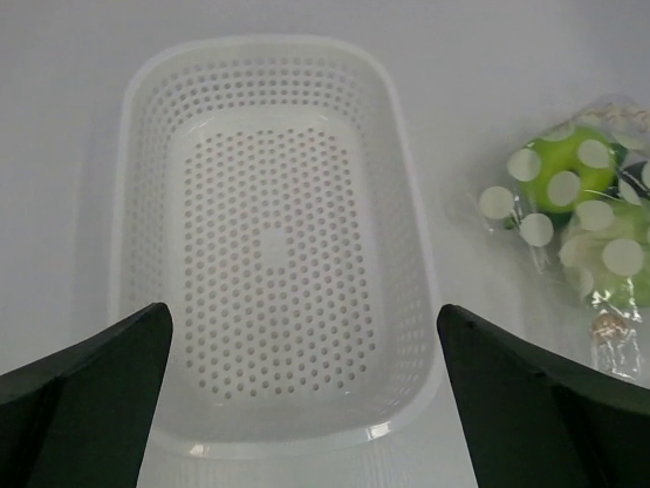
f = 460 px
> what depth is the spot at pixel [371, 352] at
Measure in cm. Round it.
around 40 cm
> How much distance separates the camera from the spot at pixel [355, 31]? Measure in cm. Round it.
around 56 cm
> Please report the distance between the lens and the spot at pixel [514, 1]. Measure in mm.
around 596 mm
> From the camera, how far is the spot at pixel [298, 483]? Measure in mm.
around 357 mm
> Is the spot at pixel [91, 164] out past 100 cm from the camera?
no
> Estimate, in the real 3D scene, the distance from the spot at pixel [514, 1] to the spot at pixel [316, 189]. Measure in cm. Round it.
around 38 cm
